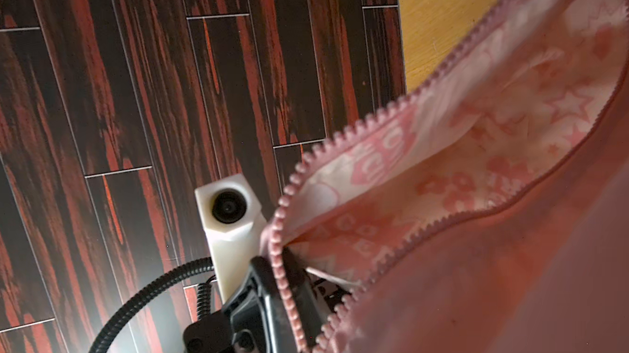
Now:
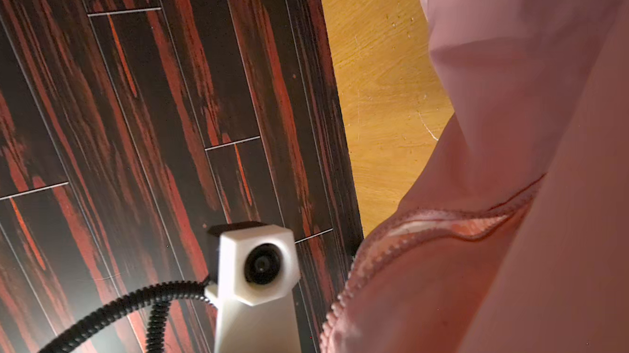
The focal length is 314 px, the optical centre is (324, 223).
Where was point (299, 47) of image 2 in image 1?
[371, 56]
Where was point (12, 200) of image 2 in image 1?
[104, 177]
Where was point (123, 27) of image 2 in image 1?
[215, 30]
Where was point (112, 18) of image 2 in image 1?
[206, 22]
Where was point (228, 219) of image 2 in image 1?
hidden
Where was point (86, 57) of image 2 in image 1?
[180, 55]
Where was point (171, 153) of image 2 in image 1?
[242, 147]
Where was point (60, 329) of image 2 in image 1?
[127, 301]
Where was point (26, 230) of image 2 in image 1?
[112, 205]
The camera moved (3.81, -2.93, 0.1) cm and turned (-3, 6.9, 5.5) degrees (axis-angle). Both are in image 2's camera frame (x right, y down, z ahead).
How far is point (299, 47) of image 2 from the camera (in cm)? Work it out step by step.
Same point in image 1: (371, 56)
Lens distortion: small, but non-square pixels can throw off triangulation
Estimated depth ≈ 64.0 cm
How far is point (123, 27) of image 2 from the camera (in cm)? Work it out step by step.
Same point in image 1: (215, 30)
Lens distortion: small, but non-square pixels can throw off triangulation
Estimated depth ≈ 52.3 cm
